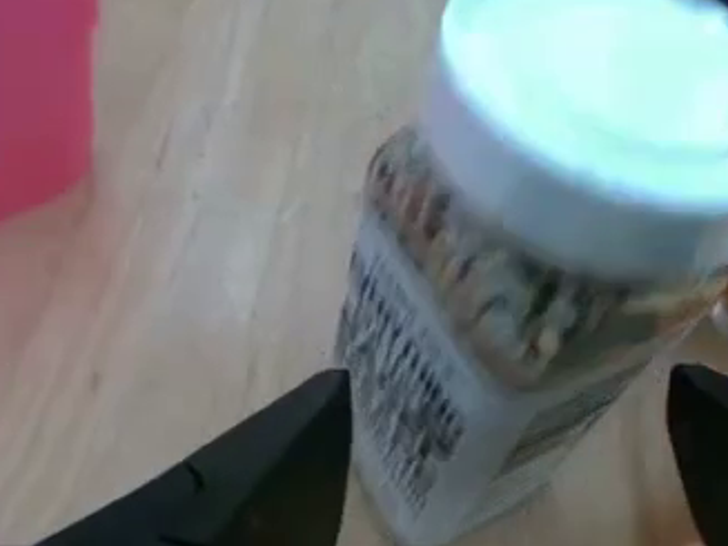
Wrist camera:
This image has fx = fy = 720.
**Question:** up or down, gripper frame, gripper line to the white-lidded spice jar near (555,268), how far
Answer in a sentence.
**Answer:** Offset is 2.5 cm up.

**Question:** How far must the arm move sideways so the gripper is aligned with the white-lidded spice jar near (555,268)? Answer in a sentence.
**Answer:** It's 0.4 cm to the right.

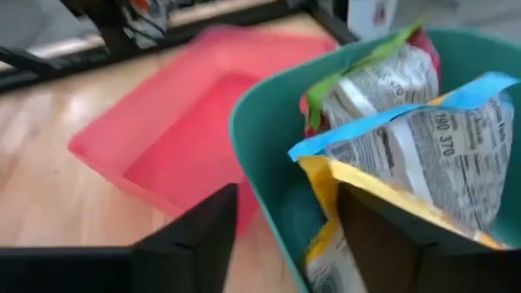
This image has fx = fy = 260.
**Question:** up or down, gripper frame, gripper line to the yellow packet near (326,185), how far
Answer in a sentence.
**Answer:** Offset is 0.3 cm up.

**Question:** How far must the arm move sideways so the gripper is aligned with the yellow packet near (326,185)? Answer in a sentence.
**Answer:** It's 1.6 cm to the right.

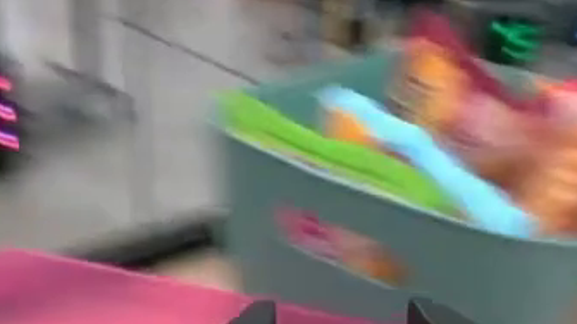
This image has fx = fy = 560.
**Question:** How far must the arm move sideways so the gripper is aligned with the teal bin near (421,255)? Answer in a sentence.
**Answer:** It's 3.7 cm to the right.

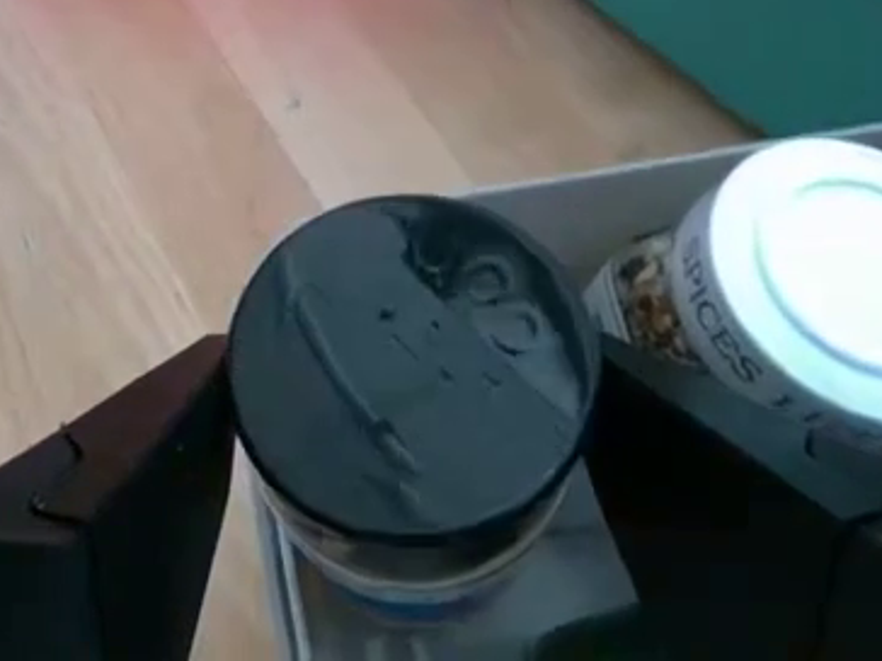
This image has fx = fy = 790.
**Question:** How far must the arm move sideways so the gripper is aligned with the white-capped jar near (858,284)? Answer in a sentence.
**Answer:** It's 6.3 cm to the right.

